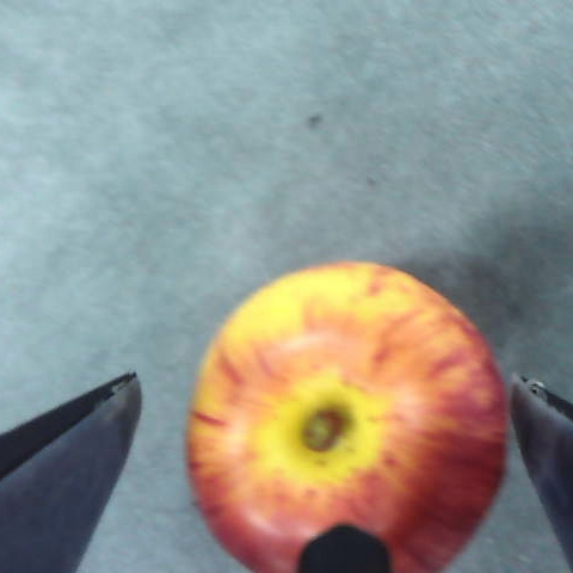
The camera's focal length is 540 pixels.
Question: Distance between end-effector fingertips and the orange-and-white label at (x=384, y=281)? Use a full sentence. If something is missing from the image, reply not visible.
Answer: not visible

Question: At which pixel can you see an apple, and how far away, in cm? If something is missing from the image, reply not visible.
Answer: (x=346, y=407), 9.8 centimeters

